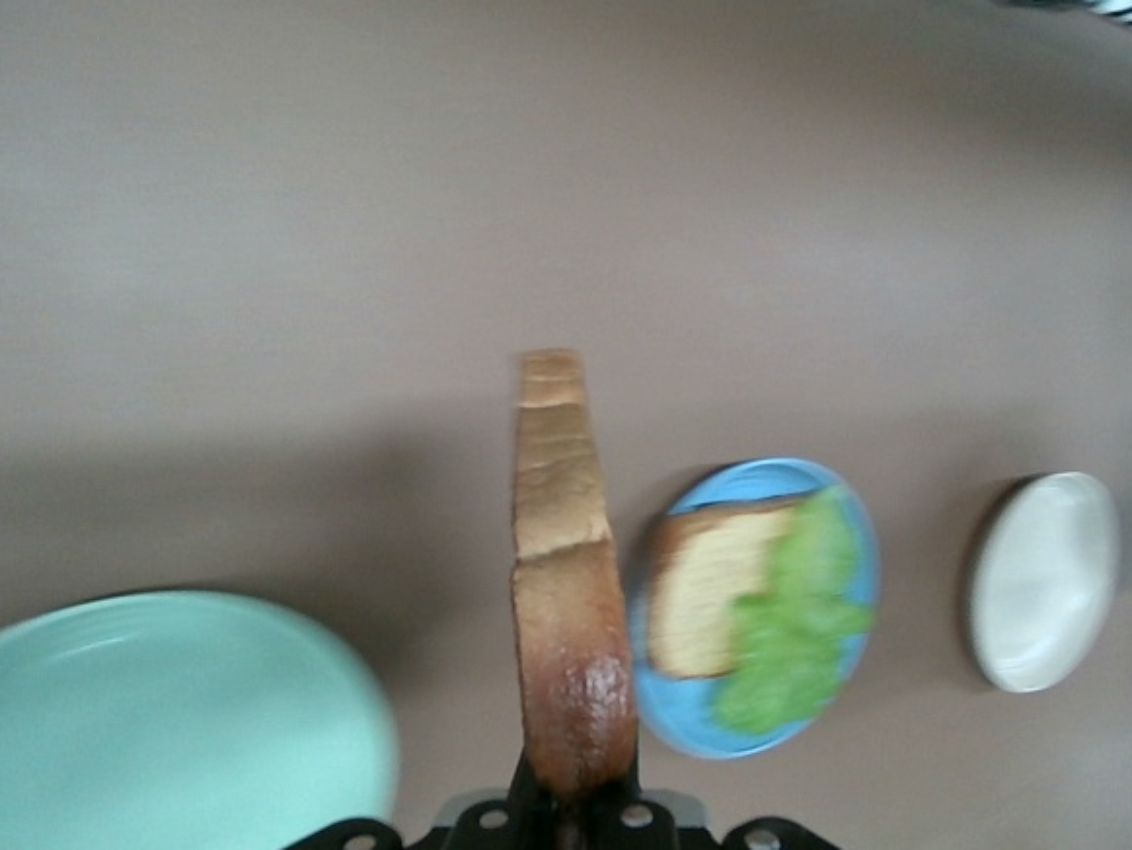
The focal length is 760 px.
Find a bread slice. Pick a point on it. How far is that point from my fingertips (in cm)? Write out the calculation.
Where the fingertips would meet: at (582, 758), depth ≈ 16.4 cm
Bread slice: at (712, 550), depth ≈ 44.3 cm
Ahead = object depth − fingertip depth = 44.3 − 16.4 = 27.9 cm
Right of the fingertips ≈ 5.8 cm
Down from the fingertips ≈ -1.7 cm
Distance = √(ahead² + right² + down²) = √(27.9² + 5.8² + (-1.7)²) = 28.5 cm
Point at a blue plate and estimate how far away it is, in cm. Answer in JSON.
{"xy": [677, 706], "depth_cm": 48.6}
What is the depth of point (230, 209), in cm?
32.7
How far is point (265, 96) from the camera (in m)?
0.327
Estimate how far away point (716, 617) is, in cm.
45.7
